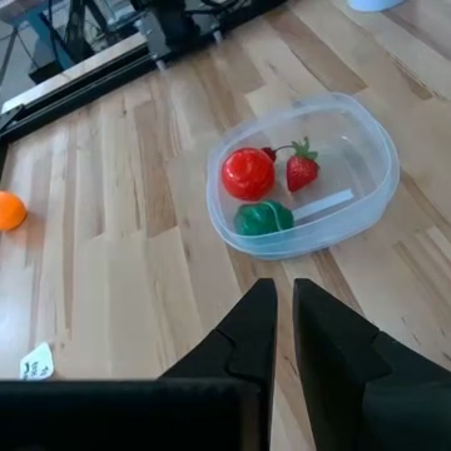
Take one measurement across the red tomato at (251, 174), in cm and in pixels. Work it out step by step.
Actual size ≈ 5.3 cm
Edge pixels: (221, 174), (273, 174)
Apparent size = 273 − 221 = 52 px
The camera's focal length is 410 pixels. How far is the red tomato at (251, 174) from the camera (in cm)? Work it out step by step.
Distance from the camera = focal length × actual size / apparent size = 410 × 5.3 / 52 = 41.8 cm
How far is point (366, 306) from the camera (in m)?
0.316
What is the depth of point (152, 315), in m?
0.381
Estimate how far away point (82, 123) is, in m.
0.659
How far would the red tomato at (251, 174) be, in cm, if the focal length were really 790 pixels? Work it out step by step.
Distance from the camera = focal length × actual size / apparent size = 790 × 5.3 / 52 = 80.5 cm
